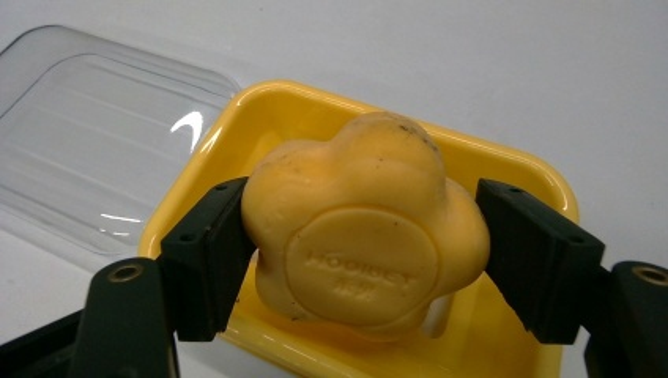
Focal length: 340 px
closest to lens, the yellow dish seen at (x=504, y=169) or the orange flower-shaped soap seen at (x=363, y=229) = The orange flower-shaped soap
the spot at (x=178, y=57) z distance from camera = 194 millimetres
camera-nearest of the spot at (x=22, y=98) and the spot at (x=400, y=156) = The spot at (x=400, y=156)
